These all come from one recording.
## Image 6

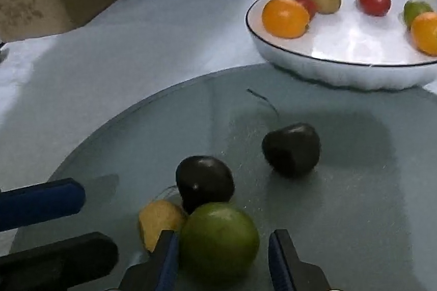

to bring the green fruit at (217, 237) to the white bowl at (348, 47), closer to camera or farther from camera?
Farther

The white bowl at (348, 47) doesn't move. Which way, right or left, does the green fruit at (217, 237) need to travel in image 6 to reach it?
Right

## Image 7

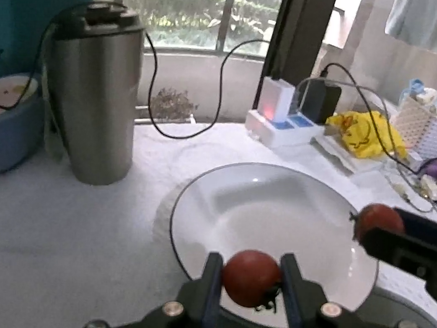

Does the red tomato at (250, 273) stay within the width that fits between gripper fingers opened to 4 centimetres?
Yes

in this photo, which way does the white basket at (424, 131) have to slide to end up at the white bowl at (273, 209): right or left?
Left

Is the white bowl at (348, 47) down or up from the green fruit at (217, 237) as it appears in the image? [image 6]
Up

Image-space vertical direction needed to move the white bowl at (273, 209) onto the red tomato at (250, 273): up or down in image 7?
Down

